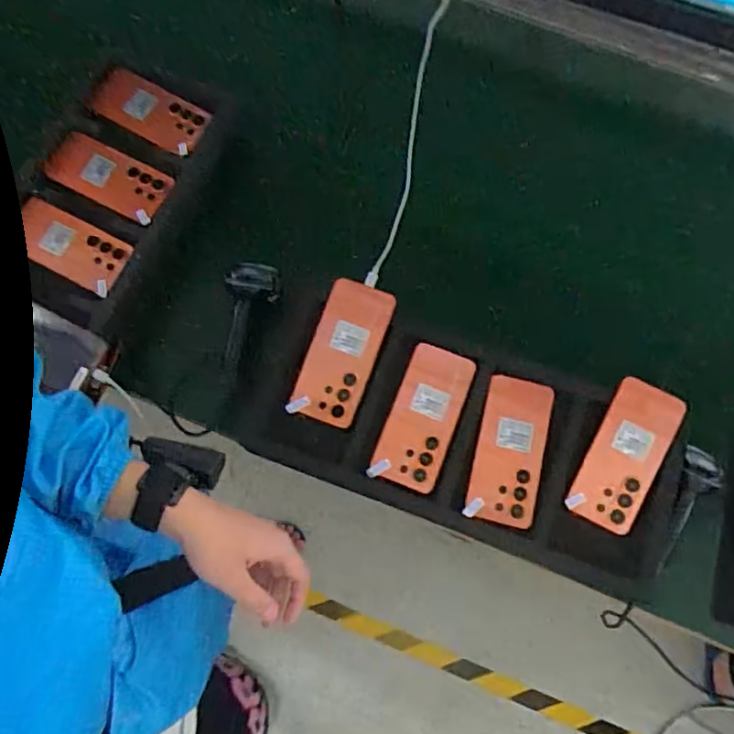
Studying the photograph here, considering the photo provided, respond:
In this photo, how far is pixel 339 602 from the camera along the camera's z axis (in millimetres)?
1435

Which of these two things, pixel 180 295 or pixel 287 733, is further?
pixel 287 733

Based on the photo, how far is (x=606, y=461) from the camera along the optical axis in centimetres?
71.7

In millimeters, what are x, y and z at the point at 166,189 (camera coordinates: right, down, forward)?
(-274, -242, 833)

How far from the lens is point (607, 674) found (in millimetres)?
1400

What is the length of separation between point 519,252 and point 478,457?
0.814ft

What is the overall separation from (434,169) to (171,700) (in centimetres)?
62.2

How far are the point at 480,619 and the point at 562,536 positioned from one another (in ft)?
2.773

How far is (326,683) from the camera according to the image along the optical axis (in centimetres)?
139.5

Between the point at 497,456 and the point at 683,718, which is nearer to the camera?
the point at 497,456

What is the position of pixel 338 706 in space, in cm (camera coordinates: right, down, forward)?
(-6.5, 76.8, 138.1)

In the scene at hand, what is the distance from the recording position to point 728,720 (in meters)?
1.337

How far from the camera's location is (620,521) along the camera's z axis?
27.74 inches

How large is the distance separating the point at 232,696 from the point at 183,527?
41.8 cm

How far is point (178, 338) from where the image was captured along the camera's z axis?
0.767 metres

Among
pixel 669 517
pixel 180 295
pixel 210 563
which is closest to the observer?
pixel 210 563

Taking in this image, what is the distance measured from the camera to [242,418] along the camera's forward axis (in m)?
0.730

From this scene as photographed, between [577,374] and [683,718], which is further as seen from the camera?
[683,718]

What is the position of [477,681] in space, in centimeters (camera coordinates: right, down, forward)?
(25.5, 72.8, 141.3)

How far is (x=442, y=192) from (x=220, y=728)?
695mm

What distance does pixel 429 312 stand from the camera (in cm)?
75.7

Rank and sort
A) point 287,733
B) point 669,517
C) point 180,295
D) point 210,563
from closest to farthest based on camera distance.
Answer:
point 210,563
point 669,517
point 180,295
point 287,733

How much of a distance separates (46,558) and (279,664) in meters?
1.072
